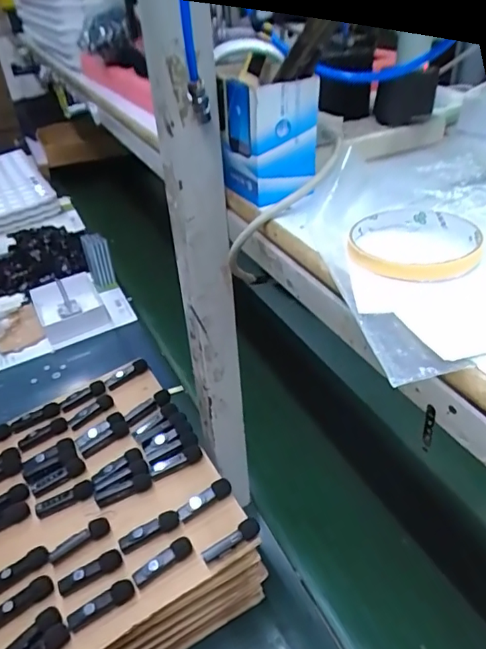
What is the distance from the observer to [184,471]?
59.5 cm

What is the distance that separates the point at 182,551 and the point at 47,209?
1206 mm

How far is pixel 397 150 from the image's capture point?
0.47m

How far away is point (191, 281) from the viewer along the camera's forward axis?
46.7 cm

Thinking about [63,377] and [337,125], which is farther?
[63,377]

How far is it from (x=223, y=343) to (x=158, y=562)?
0.23 m

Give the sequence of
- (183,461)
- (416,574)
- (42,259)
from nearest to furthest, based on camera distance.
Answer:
1. (183,461)
2. (416,574)
3. (42,259)

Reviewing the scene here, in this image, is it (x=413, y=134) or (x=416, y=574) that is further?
(x=416, y=574)

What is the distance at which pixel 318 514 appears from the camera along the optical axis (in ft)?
2.20

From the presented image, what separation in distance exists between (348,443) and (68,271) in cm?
79.3

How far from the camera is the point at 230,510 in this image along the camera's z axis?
1.839 feet

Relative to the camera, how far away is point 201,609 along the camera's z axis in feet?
1.73

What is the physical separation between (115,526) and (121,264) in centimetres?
89.9

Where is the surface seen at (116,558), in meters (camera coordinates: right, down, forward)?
(-0.131, 0.242, 0.523)

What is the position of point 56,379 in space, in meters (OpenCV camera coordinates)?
(-0.348, 0.102, 0.945)

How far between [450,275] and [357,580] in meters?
0.53

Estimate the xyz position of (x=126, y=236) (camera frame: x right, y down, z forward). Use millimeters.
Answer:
(-322, -242, 1397)

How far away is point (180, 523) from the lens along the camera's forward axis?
21.45 inches

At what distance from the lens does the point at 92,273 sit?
3.855 ft

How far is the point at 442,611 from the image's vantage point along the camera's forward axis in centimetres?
65.2

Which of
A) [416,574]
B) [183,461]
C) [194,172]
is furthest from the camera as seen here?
[416,574]

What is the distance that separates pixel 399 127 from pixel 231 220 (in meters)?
0.18

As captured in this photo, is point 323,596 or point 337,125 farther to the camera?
point 323,596
